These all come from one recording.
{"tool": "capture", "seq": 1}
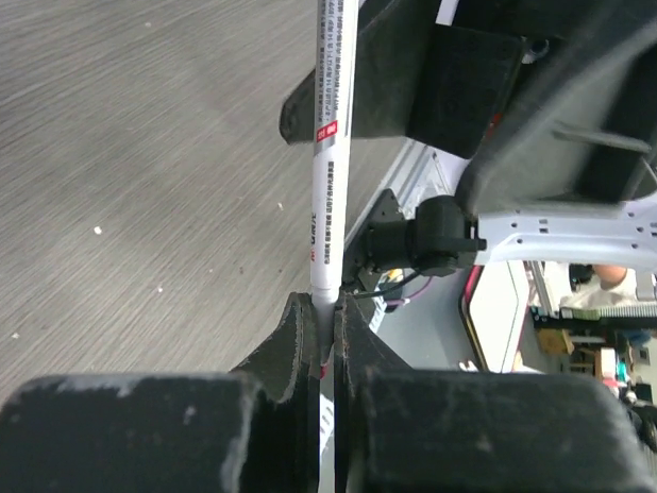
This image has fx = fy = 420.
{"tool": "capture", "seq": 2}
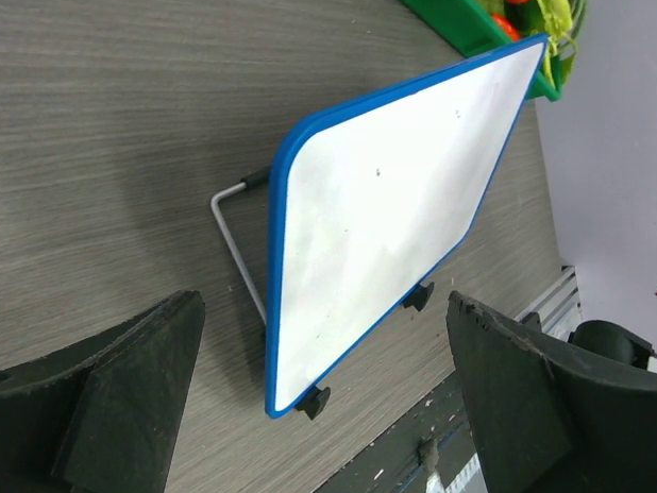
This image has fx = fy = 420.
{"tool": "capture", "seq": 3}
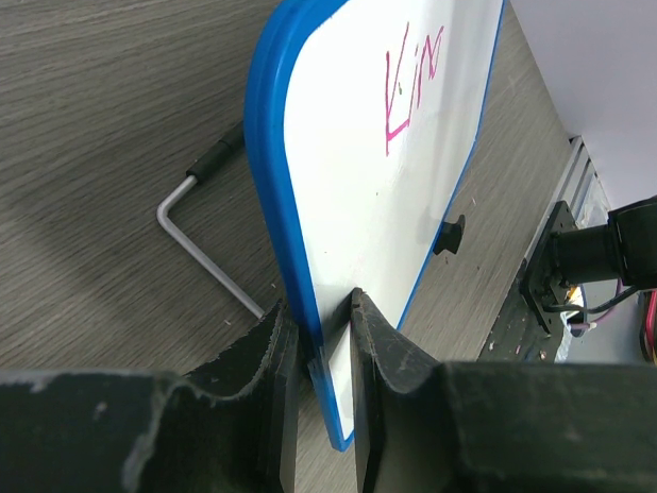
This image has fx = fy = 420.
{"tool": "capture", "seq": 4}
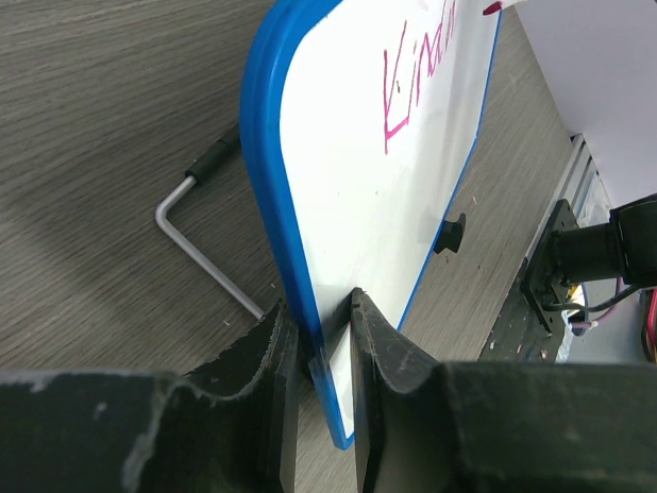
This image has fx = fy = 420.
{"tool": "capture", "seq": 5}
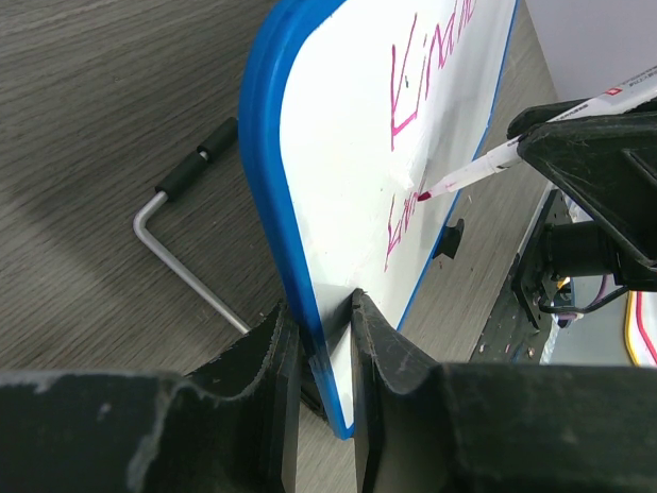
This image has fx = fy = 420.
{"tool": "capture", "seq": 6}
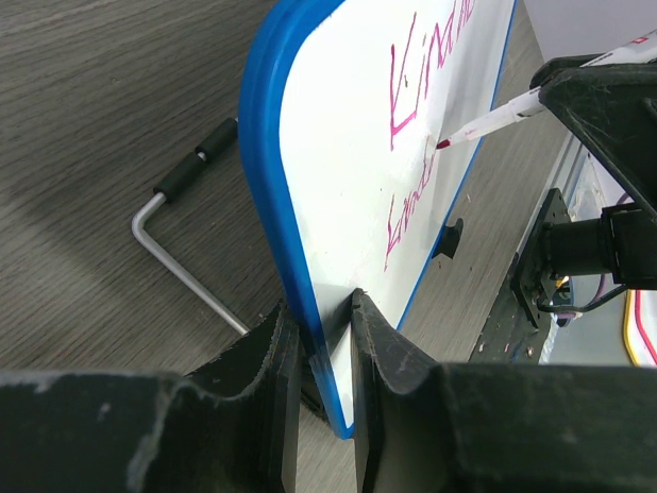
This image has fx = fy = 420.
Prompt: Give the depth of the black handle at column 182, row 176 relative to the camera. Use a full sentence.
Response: In this image, the depth of the black handle at column 182, row 176 is roughly 7.5 inches.

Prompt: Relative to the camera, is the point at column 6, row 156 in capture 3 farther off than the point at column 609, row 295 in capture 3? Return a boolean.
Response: False

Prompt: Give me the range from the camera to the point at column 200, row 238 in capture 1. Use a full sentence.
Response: The distance from the camera to the point at column 200, row 238 in capture 1 comes out to 13.9 inches.

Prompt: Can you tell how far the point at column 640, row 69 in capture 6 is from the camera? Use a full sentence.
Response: The camera sees the point at column 640, row 69 in capture 6 at a depth of 6.0 inches.

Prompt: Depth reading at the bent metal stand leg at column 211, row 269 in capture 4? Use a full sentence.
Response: The distance between the lens and the bent metal stand leg at column 211, row 269 in capture 4 is 8.3 inches.

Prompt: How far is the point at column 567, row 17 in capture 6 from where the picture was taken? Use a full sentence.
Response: Measured from the camera, the point at column 567, row 17 in capture 6 is 22.5 inches away.

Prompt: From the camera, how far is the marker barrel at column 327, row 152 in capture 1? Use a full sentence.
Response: As far as I can tell, the marker barrel at column 327, row 152 in capture 1 is 4.6 inches from the camera.

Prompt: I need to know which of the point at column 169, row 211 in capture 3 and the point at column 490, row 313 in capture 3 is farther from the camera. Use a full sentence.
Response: Of the point at column 169, row 211 in capture 3 and the point at column 490, row 313 in capture 3, the one farther from the camera is the point at column 490, row 313 in capture 3.

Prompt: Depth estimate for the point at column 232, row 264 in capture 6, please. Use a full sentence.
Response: The camera is separated from the point at column 232, row 264 in capture 6 by 8.2 inches.

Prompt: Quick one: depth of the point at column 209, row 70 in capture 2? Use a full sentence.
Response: The distance between the lens and the point at column 209, row 70 in capture 2 is 11.3 inches.

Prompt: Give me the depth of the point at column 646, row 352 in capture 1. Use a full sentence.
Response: From where the picture was taken, the point at column 646, row 352 in capture 1 is about 193.7 inches away.

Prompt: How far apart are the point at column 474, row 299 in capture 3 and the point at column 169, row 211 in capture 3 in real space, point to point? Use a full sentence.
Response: Measured point to point, the point at column 474, row 299 in capture 3 and the point at column 169, row 211 in capture 3 are 10.8 inches apart.

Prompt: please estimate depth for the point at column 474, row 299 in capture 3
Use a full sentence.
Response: The point at column 474, row 299 in capture 3 sits 14.6 inches from the camera.

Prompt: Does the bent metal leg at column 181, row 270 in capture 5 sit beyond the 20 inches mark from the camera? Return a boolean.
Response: False

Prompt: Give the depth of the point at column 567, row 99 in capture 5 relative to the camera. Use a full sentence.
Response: In camera coordinates, the point at column 567, row 99 in capture 5 has a depth of 24.9 inches.

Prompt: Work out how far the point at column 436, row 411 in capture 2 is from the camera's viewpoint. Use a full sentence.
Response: From the lens, the point at column 436, row 411 in capture 2 is about 17.3 inches away.

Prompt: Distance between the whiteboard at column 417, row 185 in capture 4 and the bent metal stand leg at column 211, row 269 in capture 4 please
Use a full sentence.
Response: As the crow flies, the whiteboard at column 417, row 185 in capture 4 to the bent metal stand leg at column 211, row 269 in capture 4 is 4.4 inches.

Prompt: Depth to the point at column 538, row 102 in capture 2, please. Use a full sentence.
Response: From the lens, the point at column 538, row 102 in capture 2 is about 28.3 inches away.

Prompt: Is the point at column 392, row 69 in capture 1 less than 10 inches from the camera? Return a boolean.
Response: True

